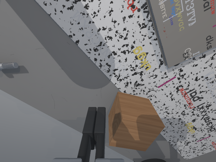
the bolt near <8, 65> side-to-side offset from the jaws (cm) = left: 12.0
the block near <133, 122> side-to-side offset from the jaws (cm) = right: 4.0
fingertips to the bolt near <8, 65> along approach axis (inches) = 2.2
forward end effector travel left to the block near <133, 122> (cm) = 1.2
